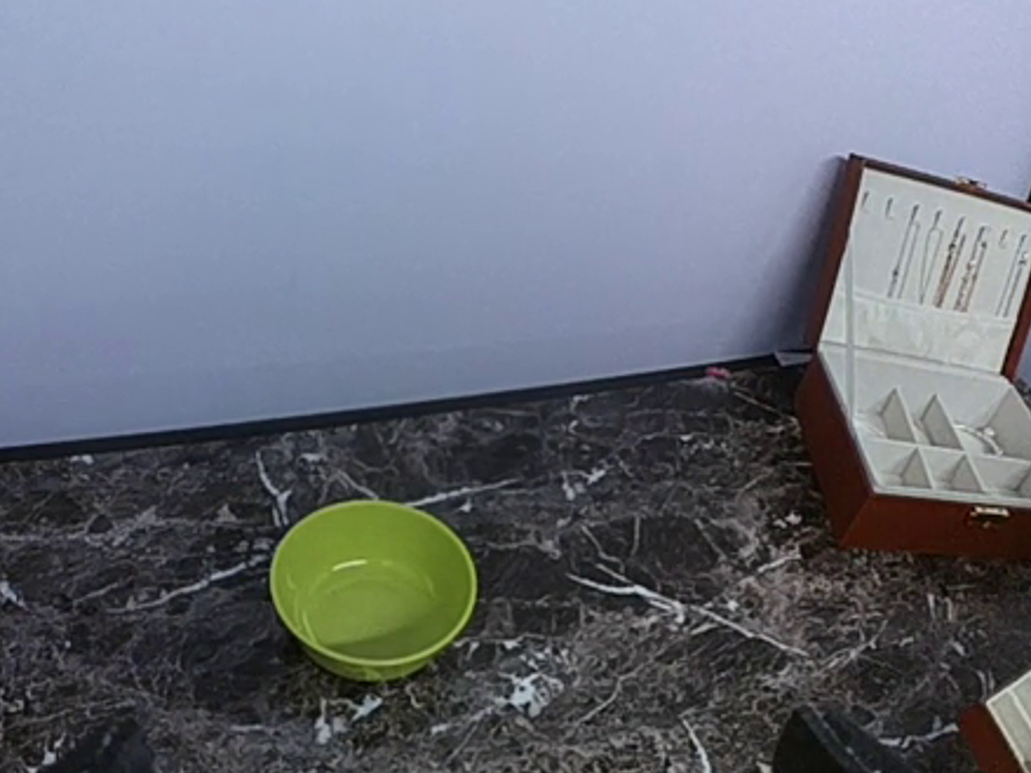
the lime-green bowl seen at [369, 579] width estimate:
11 cm
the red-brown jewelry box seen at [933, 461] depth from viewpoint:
59 cm
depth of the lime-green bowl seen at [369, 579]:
47 cm
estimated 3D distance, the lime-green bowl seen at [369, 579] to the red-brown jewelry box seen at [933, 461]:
47 cm
